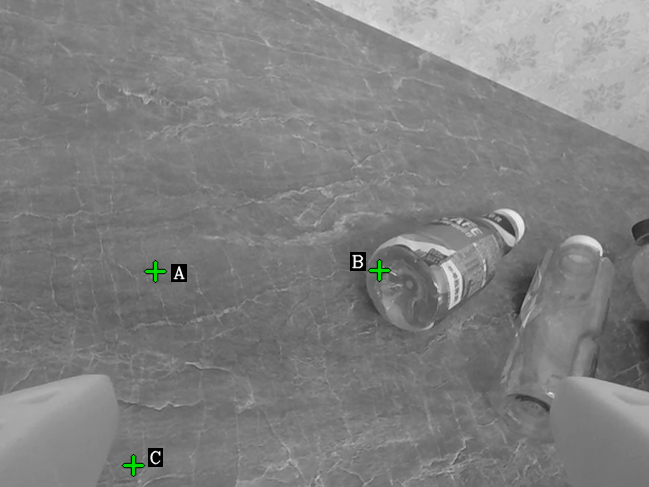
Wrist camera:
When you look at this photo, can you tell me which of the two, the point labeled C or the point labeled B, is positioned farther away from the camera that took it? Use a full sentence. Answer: Seen from the camera, of the point labeled C and the point labeled B the further one is the point labeled B.
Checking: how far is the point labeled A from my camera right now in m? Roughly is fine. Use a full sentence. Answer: Relative to the camera, the point labeled A sits at a depth of 0.25m.
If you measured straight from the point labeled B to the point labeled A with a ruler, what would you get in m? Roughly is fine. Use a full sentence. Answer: The estimated distance from the point labeled A to the point labeled B is 0.13m.
